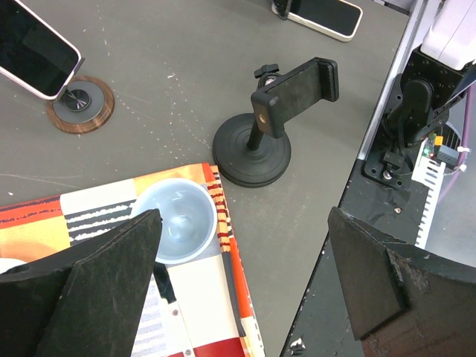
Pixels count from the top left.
From the fingertips, how far forward (along the gripper axis) is the pale blue cup (cm)? Use a full sentence. Along where the gripper points, the separation between its tips and the pale blue cup is 11.0 cm.
Which side of the fingers is the pale blue cup on, and how far over (cm)? Use a full sentence. The side-to-side move that centers the gripper on the pale blue cup is 8.5 cm left.
